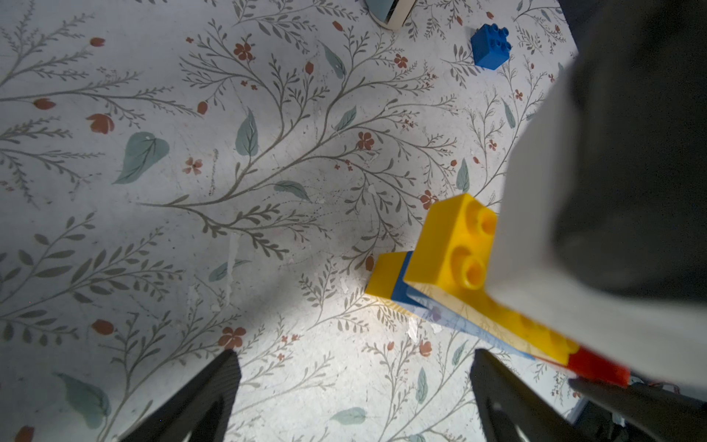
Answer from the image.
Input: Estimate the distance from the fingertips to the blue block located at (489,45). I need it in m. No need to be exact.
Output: 0.31 metres
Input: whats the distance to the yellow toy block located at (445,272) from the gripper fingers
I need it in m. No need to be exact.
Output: 0.05 metres
